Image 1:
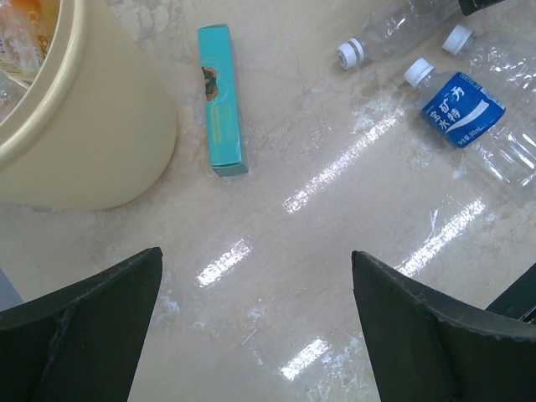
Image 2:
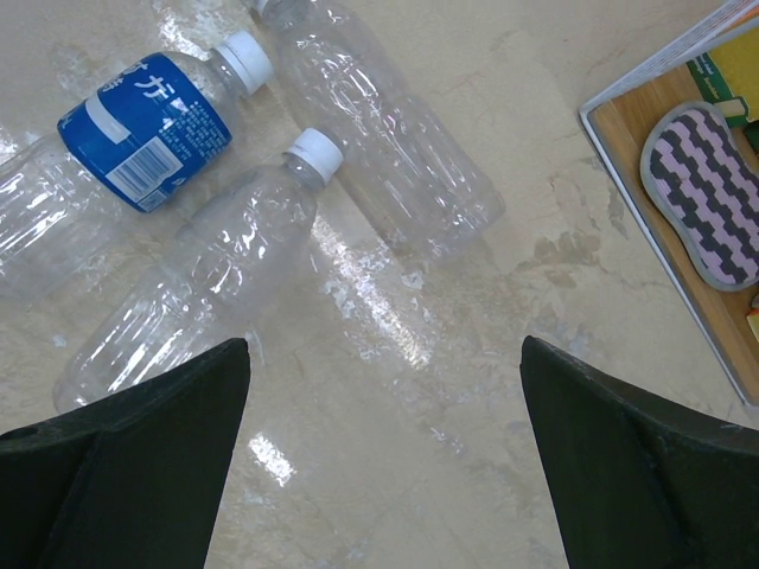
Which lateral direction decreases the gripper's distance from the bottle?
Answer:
Left.
